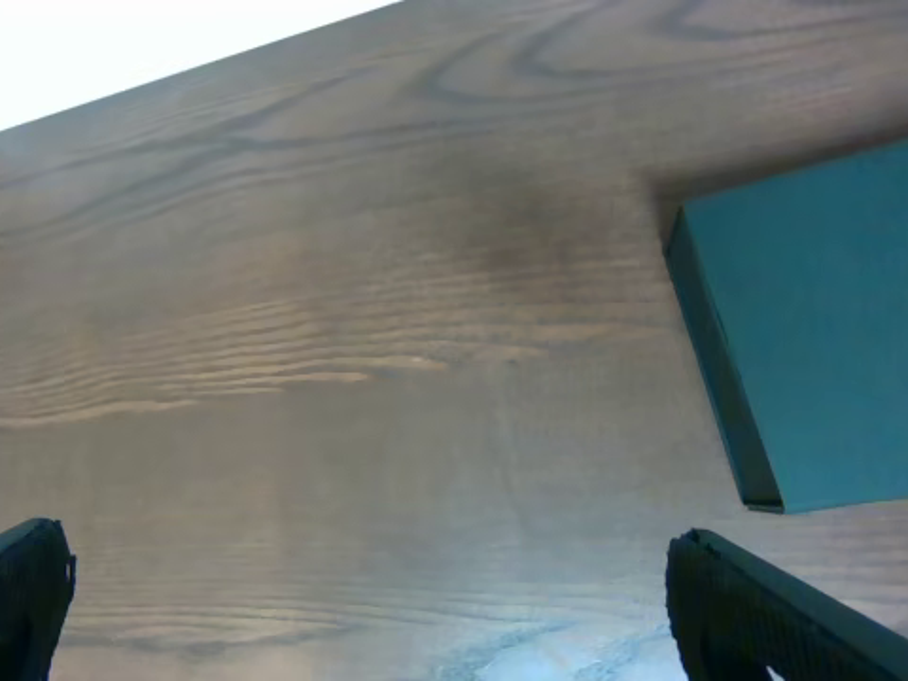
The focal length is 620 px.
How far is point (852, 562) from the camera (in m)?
0.36
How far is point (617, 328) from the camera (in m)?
0.44
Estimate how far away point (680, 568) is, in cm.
9.3
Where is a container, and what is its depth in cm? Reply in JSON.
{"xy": [840, 324], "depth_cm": 32.0}
